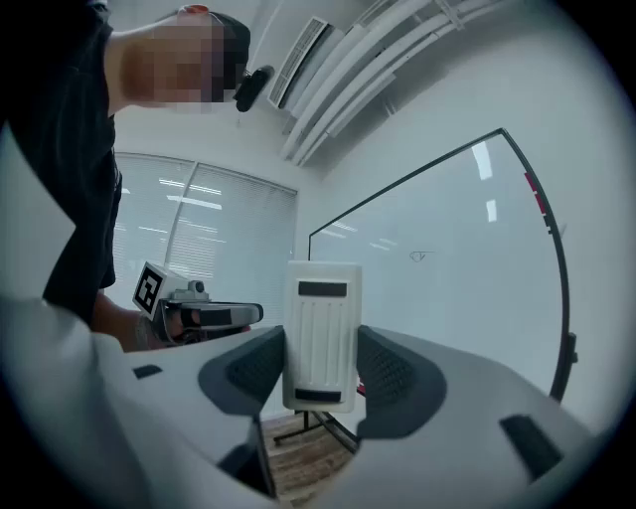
the depth at the white ribbed eraser near 321,333, in feet? -> 0.3 feet from the camera.
Which lies at a shorter distance from the camera: point 290,151 or point 251,222? -> Point 251,222, by the look of it.
At what distance from the camera does point 216,224 appear, in feet? -> 3.8 feet from the camera.
